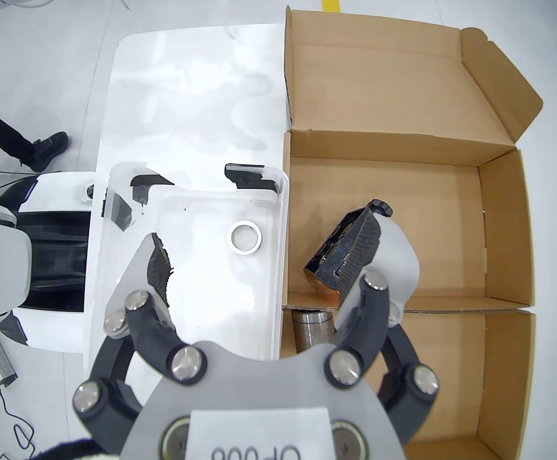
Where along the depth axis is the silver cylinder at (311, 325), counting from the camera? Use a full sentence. The silver cylinder at (311, 325) sits 23.7 centimetres from the camera.
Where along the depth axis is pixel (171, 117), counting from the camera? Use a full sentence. Pixel (171, 117) sits 34.0 centimetres from the camera.
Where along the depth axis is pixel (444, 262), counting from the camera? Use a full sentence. Pixel (444, 262) sits 28.8 centimetres from the camera.
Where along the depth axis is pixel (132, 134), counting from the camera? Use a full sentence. Pixel (132, 134) sits 33.9 centimetres from the camera.
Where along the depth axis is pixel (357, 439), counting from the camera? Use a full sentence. Pixel (357, 439) sits 4.4 centimetres from the camera.
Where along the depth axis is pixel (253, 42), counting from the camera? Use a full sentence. Pixel (253, 42) sits 35.1 centimetres from the camera.
